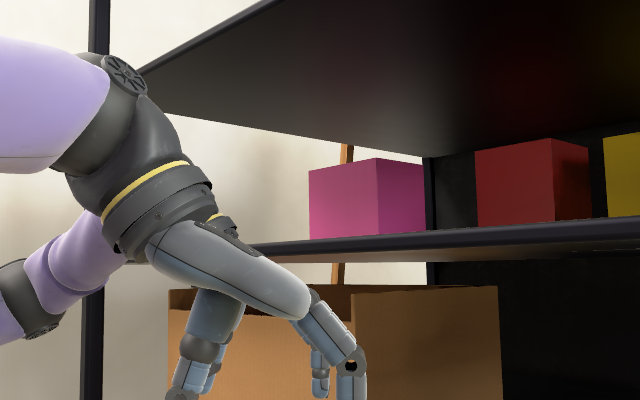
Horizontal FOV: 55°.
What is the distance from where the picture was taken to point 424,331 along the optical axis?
36.67 inches

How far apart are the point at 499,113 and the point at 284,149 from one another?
1.097 metres

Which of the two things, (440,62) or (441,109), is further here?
(441,109)

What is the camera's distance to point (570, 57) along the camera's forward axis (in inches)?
39.49

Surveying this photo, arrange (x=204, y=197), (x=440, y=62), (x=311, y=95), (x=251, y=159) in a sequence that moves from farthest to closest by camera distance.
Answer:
(x=251, y=159) > (x=311, y=95) > (x=440, y=62) > (x=204, y=197)

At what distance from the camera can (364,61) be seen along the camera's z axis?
39.51 inches

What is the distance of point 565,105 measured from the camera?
130.4 centimetres

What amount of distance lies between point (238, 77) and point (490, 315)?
1.970ft

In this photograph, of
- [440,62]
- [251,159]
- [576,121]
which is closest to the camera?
[440,62]

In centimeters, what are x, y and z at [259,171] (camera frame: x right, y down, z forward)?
(-22.0, -10.4, 223.1)

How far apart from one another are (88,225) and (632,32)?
0.795m

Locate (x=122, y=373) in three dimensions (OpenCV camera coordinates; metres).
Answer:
(-0.585, 0.514, 1.817)

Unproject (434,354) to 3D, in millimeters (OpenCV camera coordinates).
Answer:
(176, 237, 942)

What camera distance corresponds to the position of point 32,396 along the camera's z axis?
164.5 cm

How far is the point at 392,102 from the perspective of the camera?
4.116ft

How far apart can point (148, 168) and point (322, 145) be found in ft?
7.019

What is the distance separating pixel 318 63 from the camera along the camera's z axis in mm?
1009

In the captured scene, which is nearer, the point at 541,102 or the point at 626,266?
the point at 541,102

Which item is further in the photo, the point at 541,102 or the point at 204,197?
the point at 541,102

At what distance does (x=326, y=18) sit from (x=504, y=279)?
1096 mm

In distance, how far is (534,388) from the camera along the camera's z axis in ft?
4.704

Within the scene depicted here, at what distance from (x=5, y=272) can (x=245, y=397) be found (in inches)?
17.88

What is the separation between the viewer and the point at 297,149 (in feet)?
7.758
